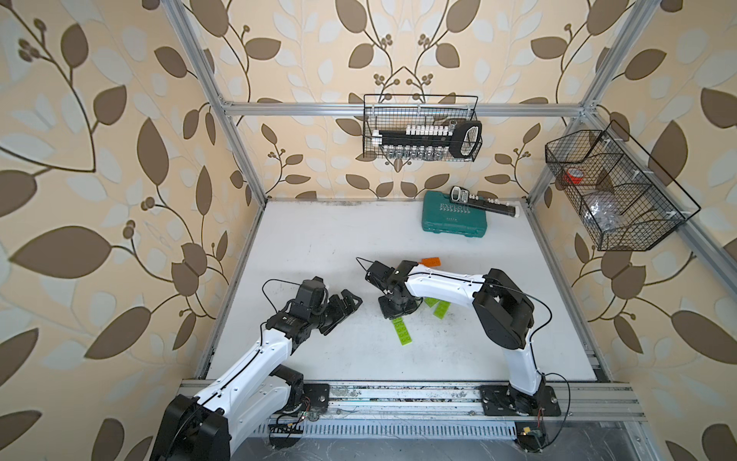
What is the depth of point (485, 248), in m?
1.084
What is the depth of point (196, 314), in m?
0.844
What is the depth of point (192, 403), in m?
0.425
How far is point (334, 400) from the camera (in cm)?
77.0
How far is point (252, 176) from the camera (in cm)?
114.6
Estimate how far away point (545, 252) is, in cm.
108.1
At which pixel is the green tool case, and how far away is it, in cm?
(441, 215), 112.0 cm
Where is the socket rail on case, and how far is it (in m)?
(460, 195), 1.151 m
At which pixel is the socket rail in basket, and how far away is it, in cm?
(461, 139), 84.9 cm
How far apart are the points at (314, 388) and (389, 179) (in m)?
0.792
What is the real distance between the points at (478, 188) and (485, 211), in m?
0.129
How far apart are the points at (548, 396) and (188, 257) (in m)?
1.054
